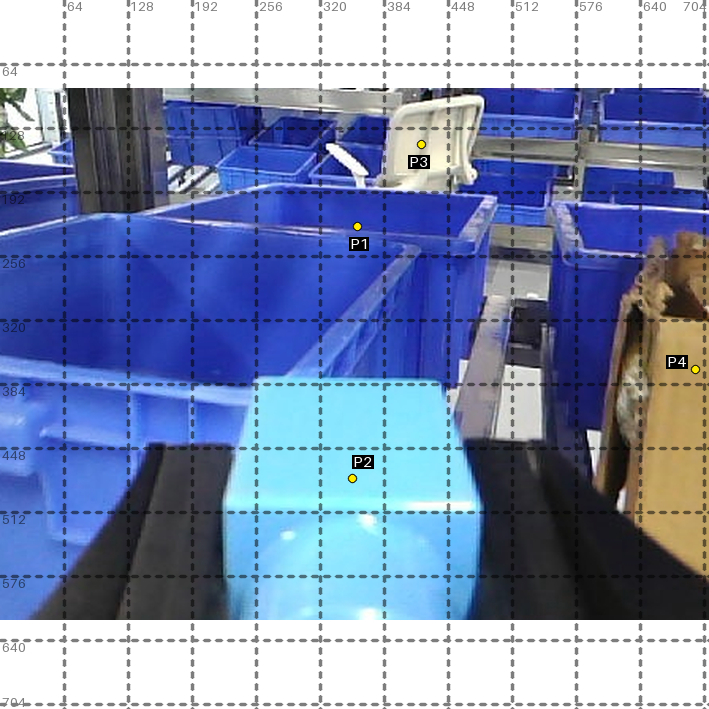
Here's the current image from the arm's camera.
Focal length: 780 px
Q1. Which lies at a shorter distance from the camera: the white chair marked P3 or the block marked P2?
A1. the block

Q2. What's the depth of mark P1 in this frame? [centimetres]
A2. 113.2 centimetres

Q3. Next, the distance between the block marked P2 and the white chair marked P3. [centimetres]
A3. 228.5 centimetres

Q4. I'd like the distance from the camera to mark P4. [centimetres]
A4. 35.3 centimetres

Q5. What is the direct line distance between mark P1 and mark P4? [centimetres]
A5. 81.5 centimetres

